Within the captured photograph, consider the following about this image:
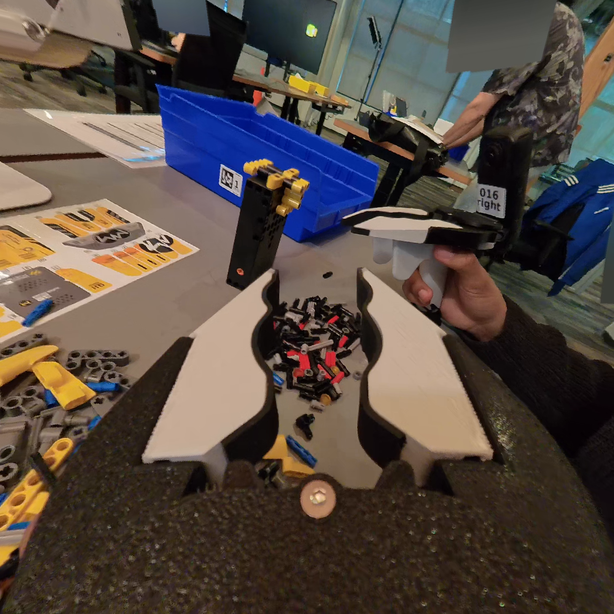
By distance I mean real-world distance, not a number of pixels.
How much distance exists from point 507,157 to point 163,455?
33.7cm

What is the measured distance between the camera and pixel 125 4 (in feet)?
1.014

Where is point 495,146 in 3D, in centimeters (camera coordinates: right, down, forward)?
(17.5, -14.9, 27.4)

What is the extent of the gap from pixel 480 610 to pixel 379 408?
0.119ft

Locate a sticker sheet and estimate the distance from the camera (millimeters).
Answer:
[54, 255], 264 millimeters

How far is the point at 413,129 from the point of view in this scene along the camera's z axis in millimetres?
1466

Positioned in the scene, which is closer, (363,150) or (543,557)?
(543,557)

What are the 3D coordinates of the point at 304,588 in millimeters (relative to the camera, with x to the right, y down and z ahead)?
(0, 39, 43)

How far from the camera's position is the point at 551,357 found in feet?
1.011

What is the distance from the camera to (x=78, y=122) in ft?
1.664

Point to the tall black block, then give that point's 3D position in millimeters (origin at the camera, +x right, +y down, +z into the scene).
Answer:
(258, 229), at (-41, -67, 263)

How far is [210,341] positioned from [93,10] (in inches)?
14.68

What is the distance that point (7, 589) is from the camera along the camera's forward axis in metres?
0.117

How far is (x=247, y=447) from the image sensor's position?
70 millimetres

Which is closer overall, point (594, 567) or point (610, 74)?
point (594, 567)

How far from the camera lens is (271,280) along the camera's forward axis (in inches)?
4.87

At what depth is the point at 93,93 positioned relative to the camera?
3.190 m

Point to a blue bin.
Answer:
(306,159)

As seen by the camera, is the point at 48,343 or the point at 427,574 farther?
the point at 48,343

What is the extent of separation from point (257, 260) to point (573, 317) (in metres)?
3.324
